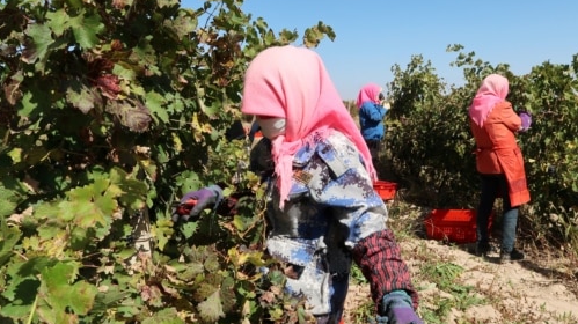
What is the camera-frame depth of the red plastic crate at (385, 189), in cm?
531.6
